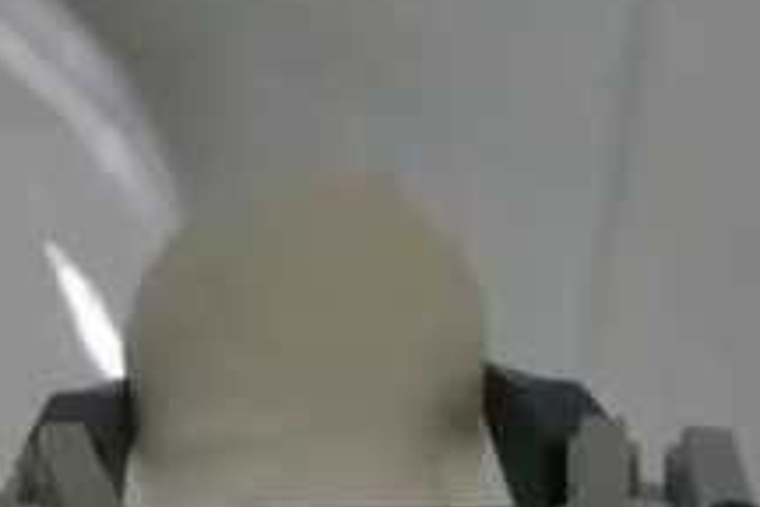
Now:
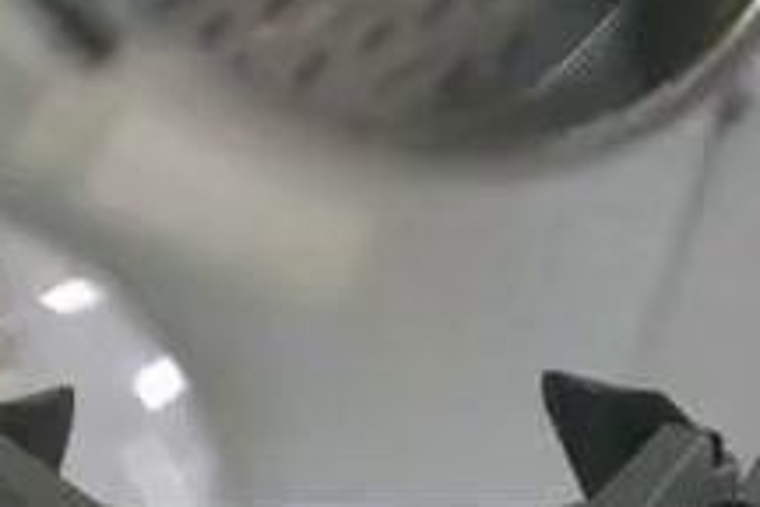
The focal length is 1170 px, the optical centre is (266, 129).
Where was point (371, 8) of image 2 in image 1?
out of view
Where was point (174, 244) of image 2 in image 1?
out of view
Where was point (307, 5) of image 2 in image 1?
out of view
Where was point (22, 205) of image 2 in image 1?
out of view
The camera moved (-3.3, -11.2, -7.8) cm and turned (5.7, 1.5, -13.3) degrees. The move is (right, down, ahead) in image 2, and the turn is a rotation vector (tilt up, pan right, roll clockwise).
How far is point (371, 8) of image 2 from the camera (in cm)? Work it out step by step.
Same point in image 1: out of view, so can't triangulate
Depth ≈ 36.8 cm
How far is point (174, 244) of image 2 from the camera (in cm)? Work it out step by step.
Same point in image 1: out of view, so can't triangulate
Depth ≈ 49.8 cm
